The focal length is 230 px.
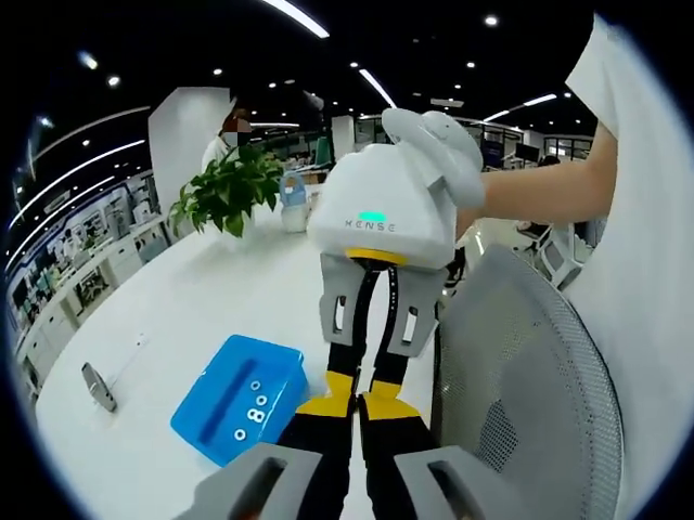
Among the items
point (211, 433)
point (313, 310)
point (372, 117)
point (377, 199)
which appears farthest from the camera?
point (372, 117)

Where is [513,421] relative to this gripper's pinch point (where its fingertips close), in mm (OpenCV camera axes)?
(146, 79, 39)

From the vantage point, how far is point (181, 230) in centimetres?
222.6

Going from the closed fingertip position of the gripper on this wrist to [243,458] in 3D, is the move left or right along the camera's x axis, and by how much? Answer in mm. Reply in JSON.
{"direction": "left", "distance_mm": 38}

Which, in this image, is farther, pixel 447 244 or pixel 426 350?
pixel 426 350

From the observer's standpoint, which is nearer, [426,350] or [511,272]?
[511,272]

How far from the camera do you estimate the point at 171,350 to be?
308mm

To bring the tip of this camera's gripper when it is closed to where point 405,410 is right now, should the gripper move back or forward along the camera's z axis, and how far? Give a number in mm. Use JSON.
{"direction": "back", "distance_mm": 32}

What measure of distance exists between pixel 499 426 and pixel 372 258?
0.727 feet

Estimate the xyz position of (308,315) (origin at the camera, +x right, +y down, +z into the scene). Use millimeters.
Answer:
(-90, 61, 388)

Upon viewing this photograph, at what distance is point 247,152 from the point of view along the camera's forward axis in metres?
0.536

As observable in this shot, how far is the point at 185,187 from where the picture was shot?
501 mm

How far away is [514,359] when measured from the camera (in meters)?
0.192

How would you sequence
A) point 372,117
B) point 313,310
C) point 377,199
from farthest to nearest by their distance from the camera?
point 372,117 → point 313,310 → point 377,199

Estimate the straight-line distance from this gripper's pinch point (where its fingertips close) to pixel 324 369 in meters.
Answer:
0.193

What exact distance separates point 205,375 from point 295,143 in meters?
5.240

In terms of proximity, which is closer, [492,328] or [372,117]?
[492,328]

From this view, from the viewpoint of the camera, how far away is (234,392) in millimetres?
250

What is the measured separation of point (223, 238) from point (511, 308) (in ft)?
2.487

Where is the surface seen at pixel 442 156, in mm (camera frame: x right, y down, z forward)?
(30, -46, 71)

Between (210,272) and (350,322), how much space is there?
0.586m

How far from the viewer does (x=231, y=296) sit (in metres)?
0.450

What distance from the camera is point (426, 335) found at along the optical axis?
140mm

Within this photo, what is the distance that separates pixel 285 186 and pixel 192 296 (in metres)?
0.423

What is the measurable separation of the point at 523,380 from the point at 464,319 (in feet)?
0.447

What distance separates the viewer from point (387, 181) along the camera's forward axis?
3.14 inches

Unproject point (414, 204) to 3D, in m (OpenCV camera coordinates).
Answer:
(0.020, -0.028, 0.078)
